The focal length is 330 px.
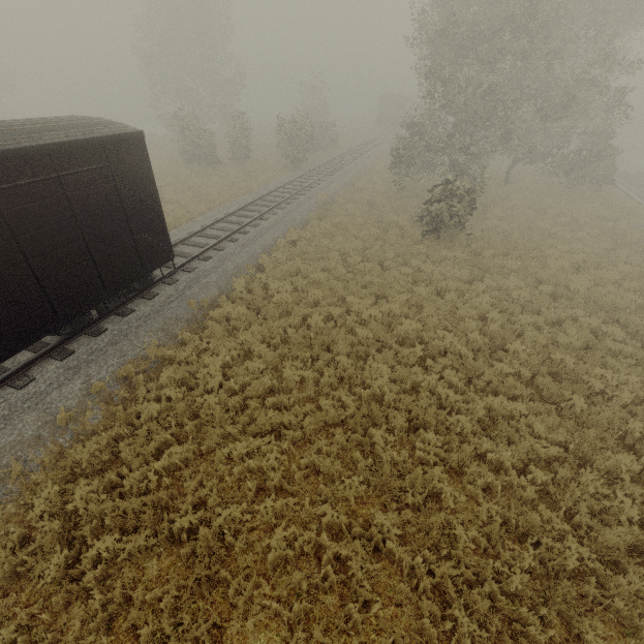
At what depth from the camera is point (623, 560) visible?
5602mm

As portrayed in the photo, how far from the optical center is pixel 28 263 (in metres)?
6.81

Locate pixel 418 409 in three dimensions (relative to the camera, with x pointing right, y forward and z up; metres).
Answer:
(2.32, 7.94, -2.10)

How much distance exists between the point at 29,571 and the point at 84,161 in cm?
795

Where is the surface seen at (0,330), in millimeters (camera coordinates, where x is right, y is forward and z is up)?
(-6397, 6629, -161)

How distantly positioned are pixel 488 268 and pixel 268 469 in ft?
38.8

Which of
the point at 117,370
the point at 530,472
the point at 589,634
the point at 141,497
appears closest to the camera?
the point at 589,634

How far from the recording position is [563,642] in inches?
193

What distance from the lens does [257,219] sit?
1718cm

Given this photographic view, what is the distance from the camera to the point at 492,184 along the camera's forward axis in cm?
2506

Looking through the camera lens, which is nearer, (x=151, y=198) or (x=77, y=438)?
(x=77, y=438)

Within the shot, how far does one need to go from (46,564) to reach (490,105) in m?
25.5

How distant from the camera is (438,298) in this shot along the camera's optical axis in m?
12.1

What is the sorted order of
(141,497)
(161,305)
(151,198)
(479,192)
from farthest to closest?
(479,192), (161,305), (151,198), (141,497)

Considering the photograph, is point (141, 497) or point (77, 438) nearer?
point (141, 497)

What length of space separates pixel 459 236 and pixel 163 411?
15.0 metres

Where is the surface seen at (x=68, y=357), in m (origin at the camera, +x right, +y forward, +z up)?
(-6.54, 8.60, -0.90)

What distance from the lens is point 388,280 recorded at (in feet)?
43.1

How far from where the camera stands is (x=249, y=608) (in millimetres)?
5133

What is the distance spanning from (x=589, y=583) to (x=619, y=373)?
591 cm

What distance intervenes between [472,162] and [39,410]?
21145 millimetres

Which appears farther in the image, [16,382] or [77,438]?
[16,382]
